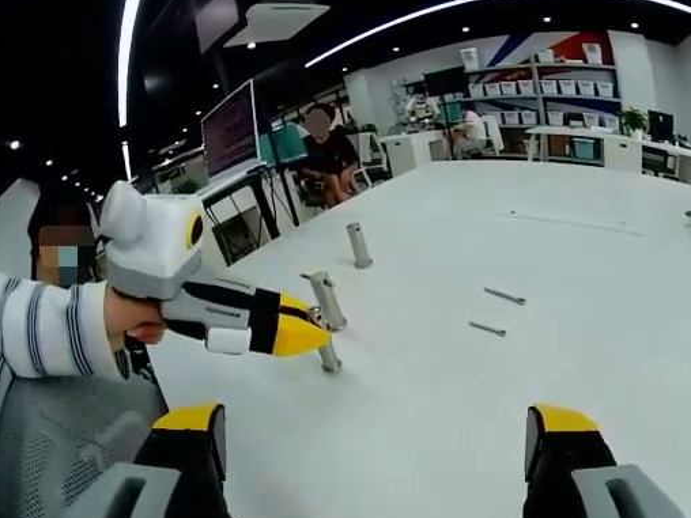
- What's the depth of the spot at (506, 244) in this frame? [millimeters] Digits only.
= 375
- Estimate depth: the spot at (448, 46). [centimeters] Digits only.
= 426.7
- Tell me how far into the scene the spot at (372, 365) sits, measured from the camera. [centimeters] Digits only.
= 24.8
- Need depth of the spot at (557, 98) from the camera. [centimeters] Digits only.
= 332.5
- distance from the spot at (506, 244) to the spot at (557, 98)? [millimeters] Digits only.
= 5223
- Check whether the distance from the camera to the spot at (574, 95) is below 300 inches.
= yes
